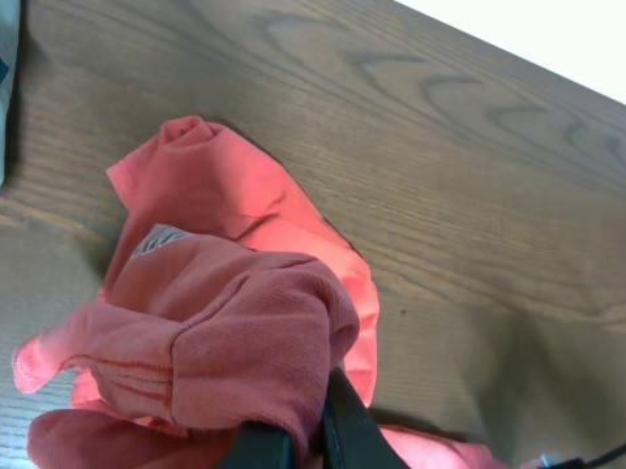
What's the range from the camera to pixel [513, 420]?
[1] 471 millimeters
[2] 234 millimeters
[1] 471 millimeters
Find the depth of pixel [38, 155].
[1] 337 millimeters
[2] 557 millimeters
[1] 337 millimeters
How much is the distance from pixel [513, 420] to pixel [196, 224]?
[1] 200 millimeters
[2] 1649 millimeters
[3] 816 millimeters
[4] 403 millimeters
[4] 403 millimeters
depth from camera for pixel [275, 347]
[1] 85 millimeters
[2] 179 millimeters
[1] 85 millimeters
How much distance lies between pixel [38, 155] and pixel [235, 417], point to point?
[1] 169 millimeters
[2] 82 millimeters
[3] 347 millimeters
[3] 347 millimeters
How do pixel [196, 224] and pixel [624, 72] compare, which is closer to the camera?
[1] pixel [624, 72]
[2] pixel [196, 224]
[2] pixel [196, 224]
